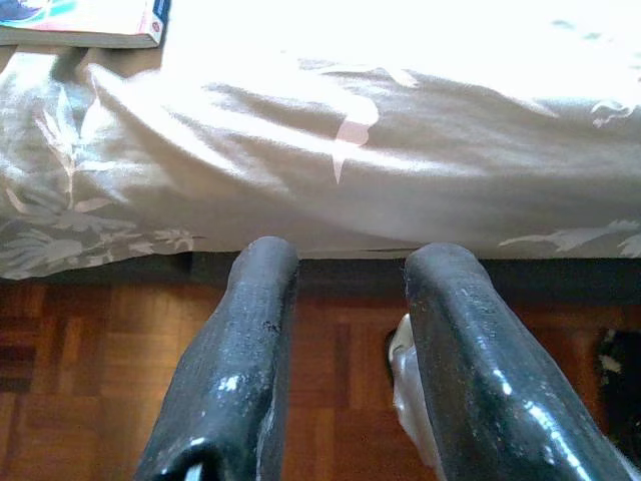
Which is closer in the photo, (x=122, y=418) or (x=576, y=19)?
(x=576, y=19)

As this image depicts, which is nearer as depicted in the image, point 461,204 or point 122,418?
point 461,204

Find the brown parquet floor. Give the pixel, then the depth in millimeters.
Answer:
(80, 400), 707 millimeters

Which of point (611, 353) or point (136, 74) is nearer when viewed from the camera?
point (136, 74)

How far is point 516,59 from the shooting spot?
0.25 m

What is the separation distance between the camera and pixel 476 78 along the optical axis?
25.1 cm

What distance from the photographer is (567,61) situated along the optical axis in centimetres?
24.8

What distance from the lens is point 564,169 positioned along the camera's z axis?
10.44 inches

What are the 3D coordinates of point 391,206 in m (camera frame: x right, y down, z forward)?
(0.049, -0.022, 0.300)

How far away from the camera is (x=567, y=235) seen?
346 millimetres

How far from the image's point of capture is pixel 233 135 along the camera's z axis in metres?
0.27

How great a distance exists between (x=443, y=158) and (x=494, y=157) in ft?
0.11

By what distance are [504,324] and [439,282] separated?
0.053ft

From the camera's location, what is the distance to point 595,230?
0.34 meters

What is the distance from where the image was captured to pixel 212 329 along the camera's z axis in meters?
0.07

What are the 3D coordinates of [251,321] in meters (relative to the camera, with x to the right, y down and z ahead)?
(-0.011, 0.013, 0.064)

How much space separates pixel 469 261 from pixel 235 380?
53 millimetres

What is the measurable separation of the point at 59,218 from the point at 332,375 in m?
0.46
